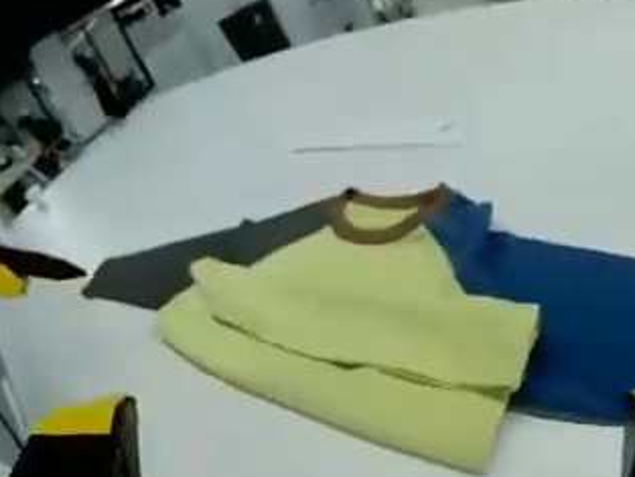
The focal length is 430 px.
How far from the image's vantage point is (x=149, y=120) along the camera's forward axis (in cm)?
152.7

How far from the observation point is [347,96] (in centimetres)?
73.3

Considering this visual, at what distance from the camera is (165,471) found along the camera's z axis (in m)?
0.308

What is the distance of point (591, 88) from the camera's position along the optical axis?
0.427 m

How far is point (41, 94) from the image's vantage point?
4.621 m

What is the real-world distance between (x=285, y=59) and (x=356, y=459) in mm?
1186

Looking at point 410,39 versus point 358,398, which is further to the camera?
point 410,39

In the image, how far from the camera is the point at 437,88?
1.991ft

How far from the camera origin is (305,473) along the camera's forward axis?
259mm

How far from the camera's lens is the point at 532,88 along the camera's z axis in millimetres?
487

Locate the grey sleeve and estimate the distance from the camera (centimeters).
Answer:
[173, 264], 55.8 centimeters

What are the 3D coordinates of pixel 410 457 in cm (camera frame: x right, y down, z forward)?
(5.3, 13.6, 23.6)

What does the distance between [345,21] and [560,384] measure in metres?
3.167

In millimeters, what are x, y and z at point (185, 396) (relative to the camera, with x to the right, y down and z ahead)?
(-124, 144, 364)

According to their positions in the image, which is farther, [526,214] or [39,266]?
[39,266]

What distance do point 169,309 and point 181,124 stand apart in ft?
2.833

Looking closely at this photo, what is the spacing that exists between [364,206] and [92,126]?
236.09 inches
